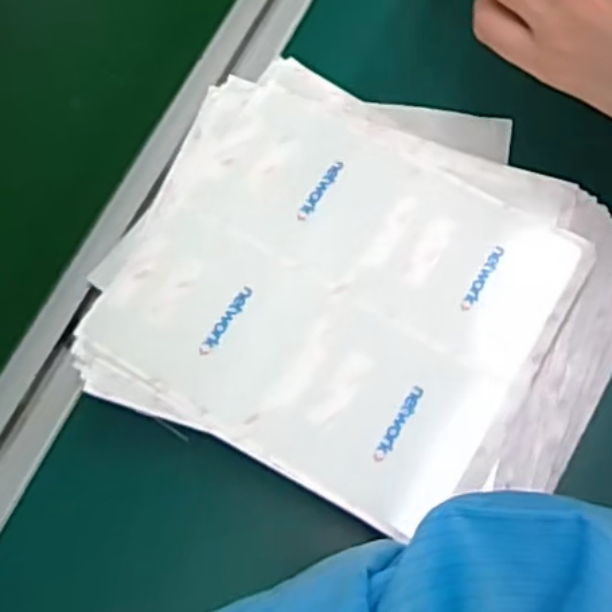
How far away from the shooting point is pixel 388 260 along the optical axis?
0.397 m

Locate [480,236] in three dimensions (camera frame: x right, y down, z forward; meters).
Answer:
(0.084, -0.034, 0.399)

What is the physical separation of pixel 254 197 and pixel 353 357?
95 mm

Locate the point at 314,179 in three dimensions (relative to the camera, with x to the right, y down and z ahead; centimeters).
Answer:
(0.4, -6.3, 41.7)

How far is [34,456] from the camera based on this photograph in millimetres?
415

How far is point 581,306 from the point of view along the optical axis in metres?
0.392

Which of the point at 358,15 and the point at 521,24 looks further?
the point at 358,15

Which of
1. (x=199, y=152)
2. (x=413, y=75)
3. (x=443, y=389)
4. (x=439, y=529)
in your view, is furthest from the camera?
(x=413, y=75)

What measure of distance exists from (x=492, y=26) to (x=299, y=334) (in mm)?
161

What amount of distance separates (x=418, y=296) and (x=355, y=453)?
7.8 centimetres

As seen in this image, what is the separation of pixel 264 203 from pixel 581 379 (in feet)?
0.569

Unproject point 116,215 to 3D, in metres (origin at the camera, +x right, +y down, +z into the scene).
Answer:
(-0.099, -0.048, 0.455)

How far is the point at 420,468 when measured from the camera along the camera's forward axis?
359mm

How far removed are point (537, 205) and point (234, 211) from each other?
14.8 centimetres

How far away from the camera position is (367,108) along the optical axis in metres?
0.460

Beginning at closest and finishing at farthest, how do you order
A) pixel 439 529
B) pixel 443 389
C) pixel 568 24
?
pixel 439 529
pixel 568 24
pixel 443 389

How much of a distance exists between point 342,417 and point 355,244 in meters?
0.083

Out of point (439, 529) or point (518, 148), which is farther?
point (518, 148)

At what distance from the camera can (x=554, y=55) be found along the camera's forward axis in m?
0.338

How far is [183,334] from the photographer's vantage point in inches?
15.44

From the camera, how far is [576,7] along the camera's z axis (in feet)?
1.061

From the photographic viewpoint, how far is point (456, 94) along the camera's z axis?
466 mm
